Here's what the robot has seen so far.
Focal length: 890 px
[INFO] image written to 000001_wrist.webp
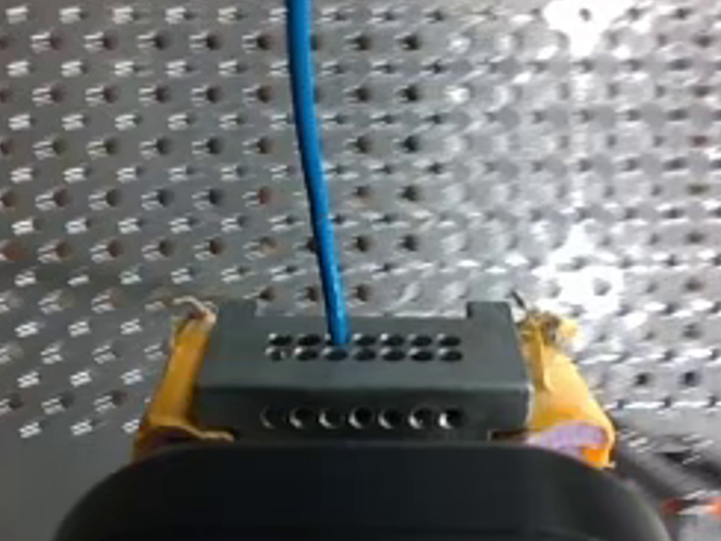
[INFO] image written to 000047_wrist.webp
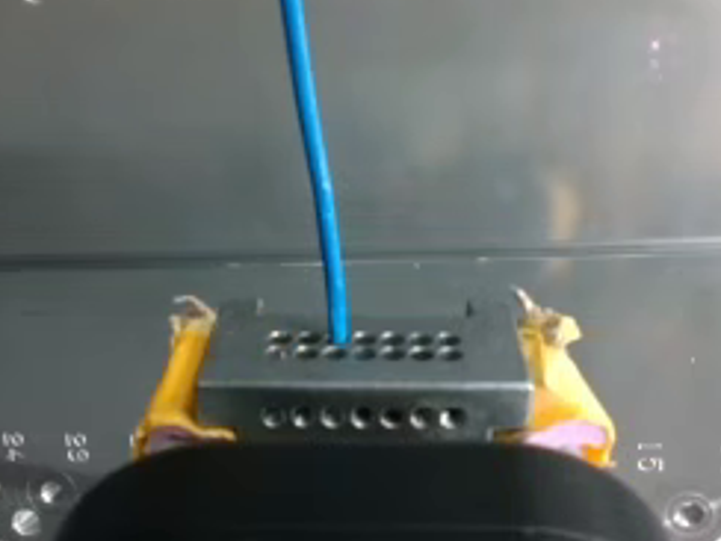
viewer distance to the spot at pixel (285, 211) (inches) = 10
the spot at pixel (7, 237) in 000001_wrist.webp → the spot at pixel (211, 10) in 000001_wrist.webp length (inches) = 5
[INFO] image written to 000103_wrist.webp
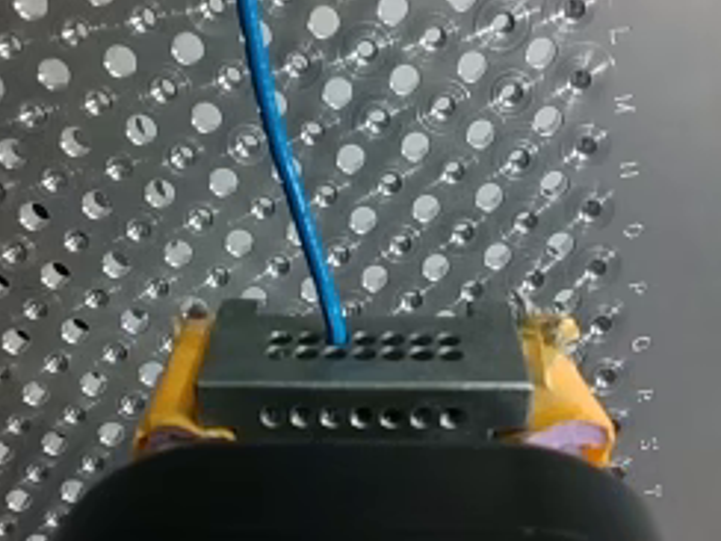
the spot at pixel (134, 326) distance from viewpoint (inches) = 12
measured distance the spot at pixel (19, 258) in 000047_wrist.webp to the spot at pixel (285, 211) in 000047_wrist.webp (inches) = 3
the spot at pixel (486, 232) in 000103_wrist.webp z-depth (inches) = 12
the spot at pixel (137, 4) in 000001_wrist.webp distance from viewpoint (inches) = 14
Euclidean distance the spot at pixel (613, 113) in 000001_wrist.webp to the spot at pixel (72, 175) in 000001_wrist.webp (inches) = 9
